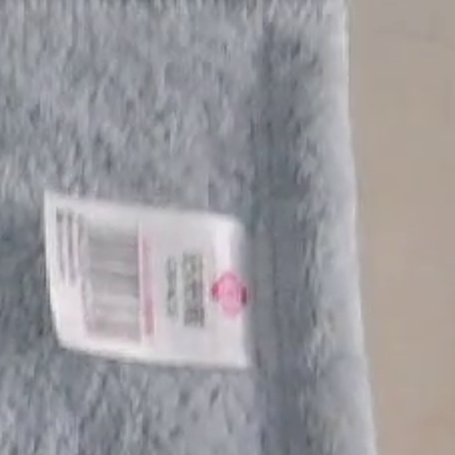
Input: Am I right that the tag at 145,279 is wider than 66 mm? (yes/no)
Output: no
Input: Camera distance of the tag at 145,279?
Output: approximately 8.2 in
